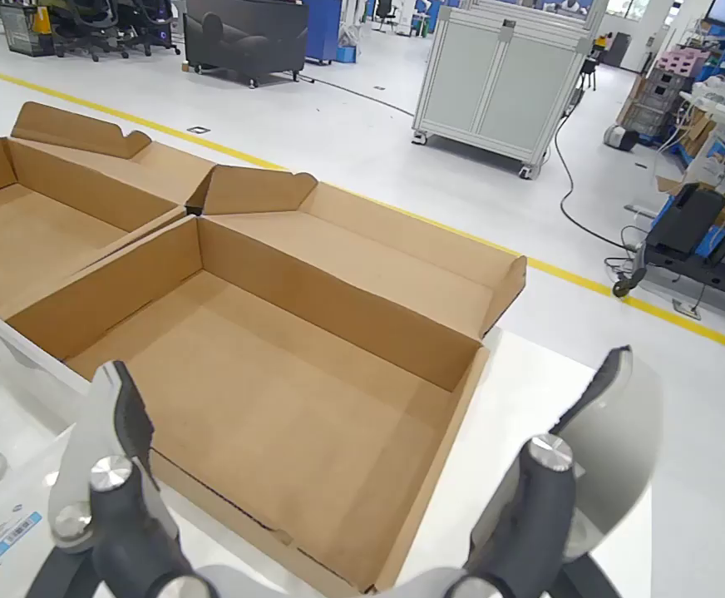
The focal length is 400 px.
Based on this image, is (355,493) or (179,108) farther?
(179,108)

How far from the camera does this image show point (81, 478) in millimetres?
81

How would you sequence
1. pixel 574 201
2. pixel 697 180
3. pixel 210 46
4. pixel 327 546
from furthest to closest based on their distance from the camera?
pixel 210 46, pixel 574 201, pixel 697 180, pixel 327 546

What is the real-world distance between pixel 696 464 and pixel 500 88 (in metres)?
2.530

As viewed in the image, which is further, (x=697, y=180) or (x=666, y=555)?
(x=697, y=180)

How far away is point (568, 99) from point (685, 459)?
2.291m

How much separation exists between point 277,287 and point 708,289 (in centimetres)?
250.8

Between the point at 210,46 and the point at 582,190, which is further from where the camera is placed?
the point at 210,46

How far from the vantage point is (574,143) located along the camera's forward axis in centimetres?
384.7

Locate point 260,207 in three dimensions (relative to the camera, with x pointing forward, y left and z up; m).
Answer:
(0.517, 0.135, 0.116)

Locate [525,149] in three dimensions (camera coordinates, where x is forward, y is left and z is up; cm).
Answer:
(290.2, -113.1, 105.1)

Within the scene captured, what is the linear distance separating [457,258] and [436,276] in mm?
52

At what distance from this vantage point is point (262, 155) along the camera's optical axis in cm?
241.2

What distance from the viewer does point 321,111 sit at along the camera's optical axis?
3.432 meters

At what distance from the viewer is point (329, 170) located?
2404 mm

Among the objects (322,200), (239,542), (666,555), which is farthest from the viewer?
(666,555)

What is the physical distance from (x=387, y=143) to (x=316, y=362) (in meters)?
2.919

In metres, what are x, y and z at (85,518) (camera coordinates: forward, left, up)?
(0.074, 0.057, -0.045)

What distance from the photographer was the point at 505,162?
3.128 m

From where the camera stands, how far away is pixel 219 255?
0.440m

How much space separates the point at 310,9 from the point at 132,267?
5096 millimetres

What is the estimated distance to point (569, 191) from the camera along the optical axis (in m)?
2.841

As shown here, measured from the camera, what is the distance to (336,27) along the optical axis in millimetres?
4806
